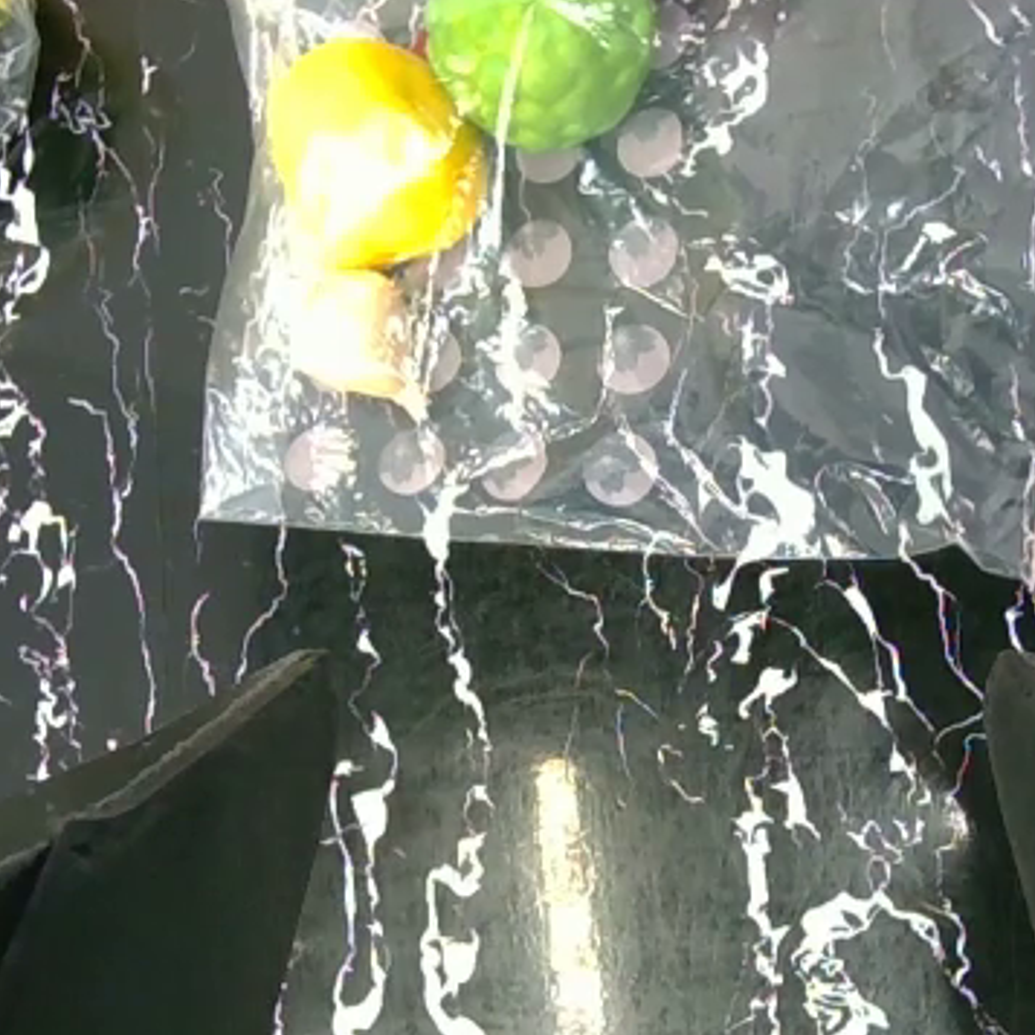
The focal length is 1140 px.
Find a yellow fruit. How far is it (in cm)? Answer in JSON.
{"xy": [381, 169], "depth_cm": 37.5}
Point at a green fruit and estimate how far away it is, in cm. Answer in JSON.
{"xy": [540, 13], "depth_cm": 35.1}
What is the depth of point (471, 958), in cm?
40.3
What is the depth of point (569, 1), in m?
0.352
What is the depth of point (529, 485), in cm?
41.2
